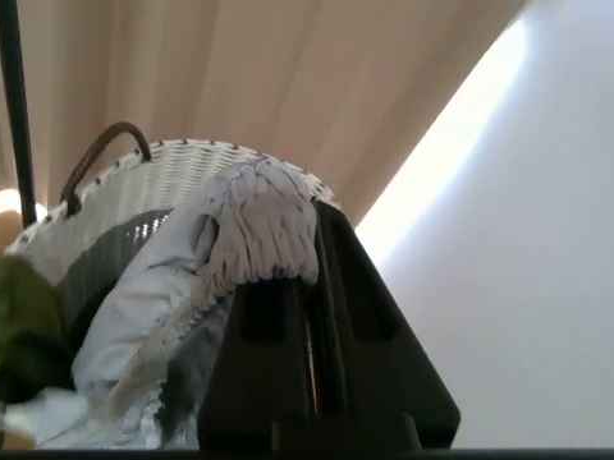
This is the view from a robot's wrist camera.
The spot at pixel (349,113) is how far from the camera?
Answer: Maybe 103.4 centimeters.
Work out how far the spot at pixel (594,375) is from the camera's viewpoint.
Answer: Somewhere near 61.6 centimeters.
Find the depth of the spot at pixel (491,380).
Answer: That's 75.9 centimeters.
